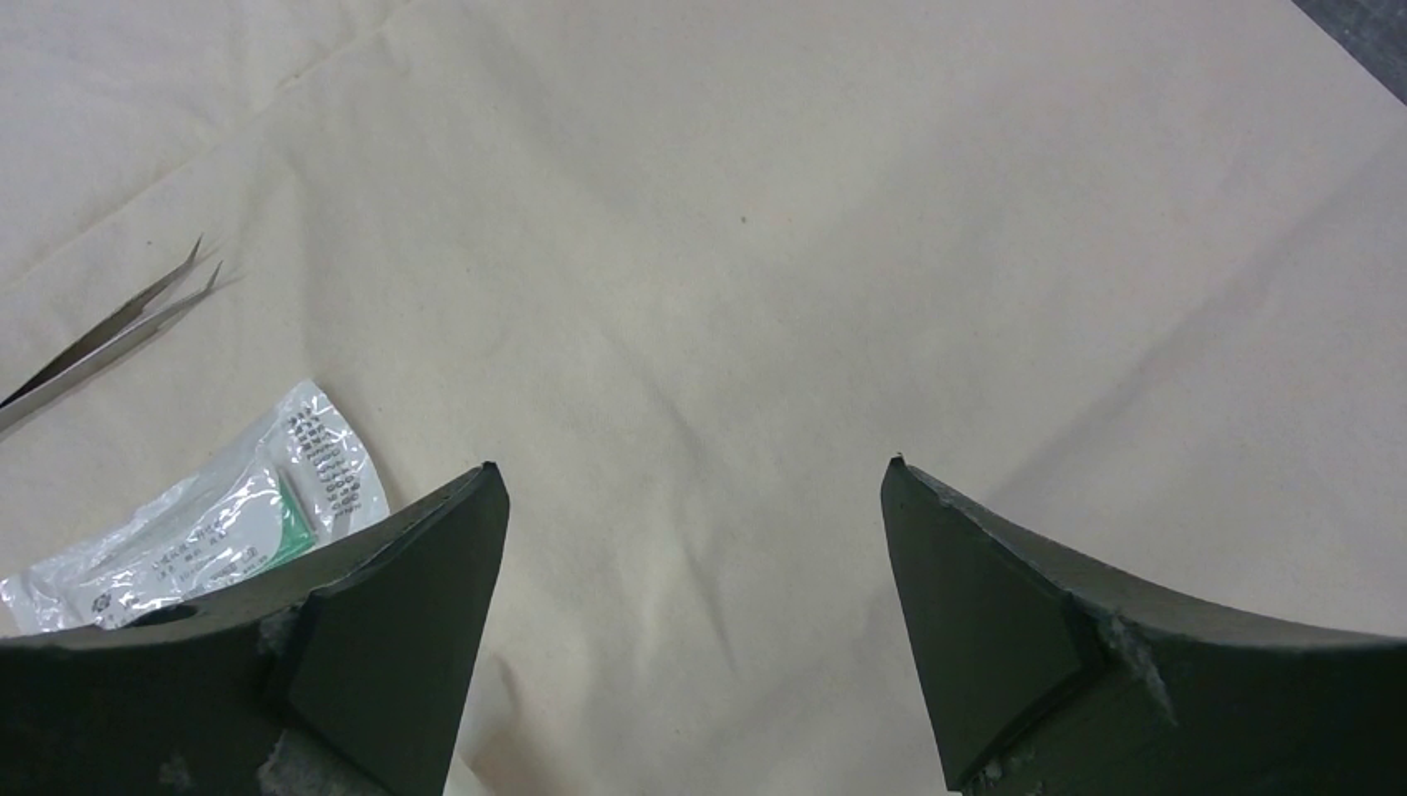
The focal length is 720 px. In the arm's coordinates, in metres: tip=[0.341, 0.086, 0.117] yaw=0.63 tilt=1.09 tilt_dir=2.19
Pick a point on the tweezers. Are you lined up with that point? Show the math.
Tweezers: at (130, 327)
Going straight down, the gripper lands at: (687, 506)
Error right in the picture ≈ -0.206 m
Error up in the picture ≈ 0.065 m
Picture right, in the arm's axes = (cos(yaw), sin(yaw)) = (cos(0.63), sin(0.63)) = (0.808, 0.589)
Picture up, in the arm's axes = (-sin(yaw), cos(yaw)) = (-0.589, 0.808)
Move = error right · picture right + error up · picture up = -0.206 · (0.808, 0.589) + 0.065 · (-0.589, 0.808) = (-0.205, -0.069) m
Goal = tip + move = (0.341, 0.086) + (-0.205, -0.069) = (0.136, 0.017) m
Distance to move = √((-0.205)² + (-0.069)²) = 0.216 m
Lined up (within 0.02 m)? 0.216 ≥ 0.02, so no
